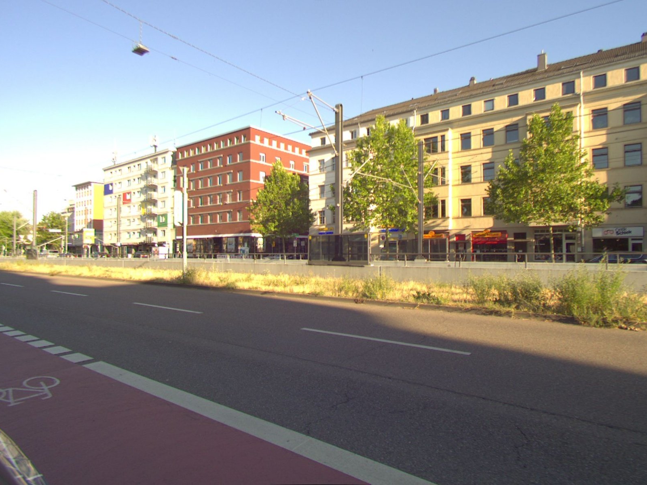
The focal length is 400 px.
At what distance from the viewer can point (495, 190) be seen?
108 feet

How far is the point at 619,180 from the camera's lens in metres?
34.0

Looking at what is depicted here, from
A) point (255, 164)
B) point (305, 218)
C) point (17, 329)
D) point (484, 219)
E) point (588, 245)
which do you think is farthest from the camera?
point (255, 164)

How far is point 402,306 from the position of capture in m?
9.22

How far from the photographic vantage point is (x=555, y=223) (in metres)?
36.3

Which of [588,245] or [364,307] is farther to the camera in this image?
[588,245]

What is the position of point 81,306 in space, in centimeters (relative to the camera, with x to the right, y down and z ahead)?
(-636, 163, 1056)

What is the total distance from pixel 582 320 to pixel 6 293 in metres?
17.3

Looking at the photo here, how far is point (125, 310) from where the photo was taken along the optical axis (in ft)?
32.3

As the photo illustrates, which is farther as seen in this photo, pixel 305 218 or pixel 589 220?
pixel 305 218

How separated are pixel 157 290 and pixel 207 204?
190 ft

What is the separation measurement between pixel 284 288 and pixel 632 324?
8333 millimetres

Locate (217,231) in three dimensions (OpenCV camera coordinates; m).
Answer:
(-17.81, -1.78, 67.84)

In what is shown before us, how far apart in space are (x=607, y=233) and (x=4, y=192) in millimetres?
53324

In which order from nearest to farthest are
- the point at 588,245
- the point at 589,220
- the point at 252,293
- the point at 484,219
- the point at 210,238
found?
the point at 252,293
the point at 589,220
the point at 588,245
the point at 484,219
the point at 210,238

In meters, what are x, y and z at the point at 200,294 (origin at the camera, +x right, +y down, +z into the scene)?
(-3.92, 1.60, 12.83)

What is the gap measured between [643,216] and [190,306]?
37396 millimetres

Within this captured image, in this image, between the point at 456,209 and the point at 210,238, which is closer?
the point at 456,209

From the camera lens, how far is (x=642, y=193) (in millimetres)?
33176

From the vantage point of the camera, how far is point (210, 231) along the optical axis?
6902 centimetres

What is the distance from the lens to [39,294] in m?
13.9

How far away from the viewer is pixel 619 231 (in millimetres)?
33936

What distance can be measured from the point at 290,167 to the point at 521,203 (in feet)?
144
